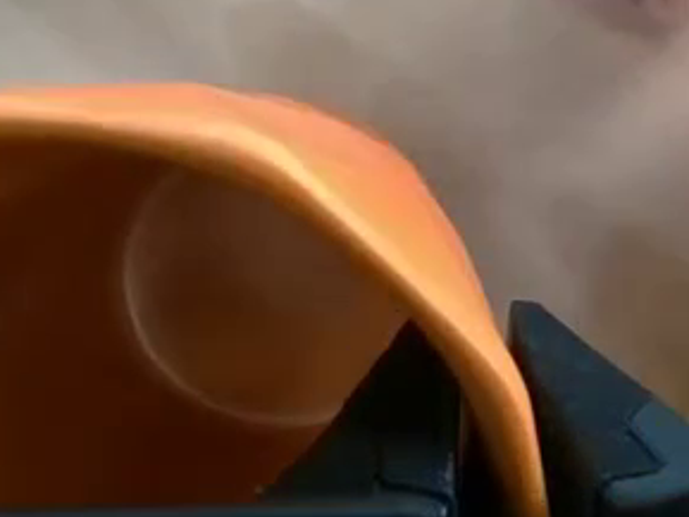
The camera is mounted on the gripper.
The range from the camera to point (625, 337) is 20.1 centimetres.
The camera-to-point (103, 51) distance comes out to 19.6 centimetres.
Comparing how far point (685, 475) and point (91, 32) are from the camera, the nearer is point (685, 475).
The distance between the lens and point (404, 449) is 6.7 centimetres.
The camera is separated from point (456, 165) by 19.6 centimetres.
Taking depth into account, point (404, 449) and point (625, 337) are 15.1 centimetres apart.
